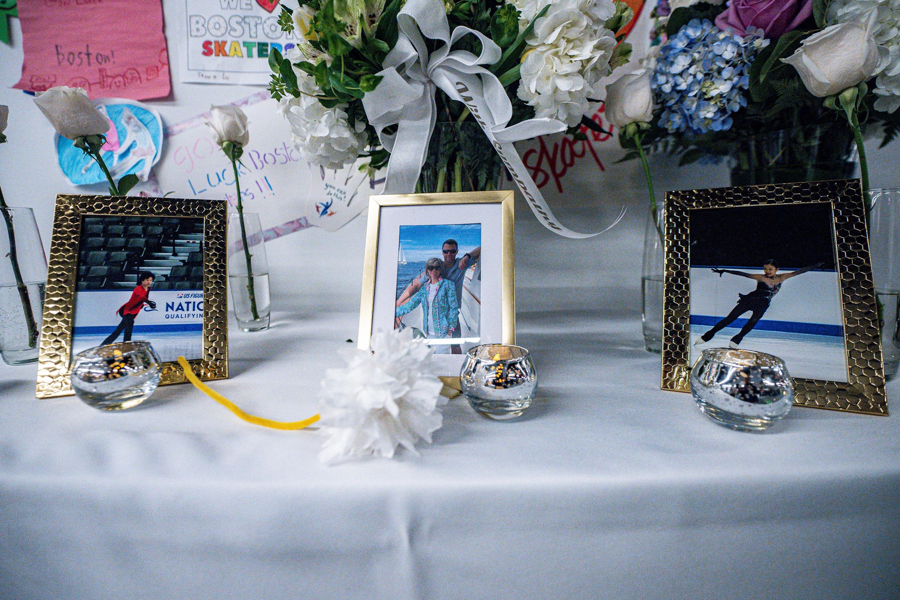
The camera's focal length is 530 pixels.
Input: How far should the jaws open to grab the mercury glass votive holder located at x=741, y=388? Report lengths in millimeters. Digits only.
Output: 104
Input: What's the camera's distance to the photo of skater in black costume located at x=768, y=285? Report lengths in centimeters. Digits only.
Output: 63.0
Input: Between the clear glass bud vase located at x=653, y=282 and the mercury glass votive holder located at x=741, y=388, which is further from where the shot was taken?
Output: clear glass bud vase
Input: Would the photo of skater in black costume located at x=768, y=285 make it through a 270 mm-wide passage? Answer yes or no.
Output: Yes
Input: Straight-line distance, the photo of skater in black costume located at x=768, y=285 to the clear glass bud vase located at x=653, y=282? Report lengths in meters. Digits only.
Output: 0.206
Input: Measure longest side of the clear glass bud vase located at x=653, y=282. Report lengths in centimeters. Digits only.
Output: 22.7
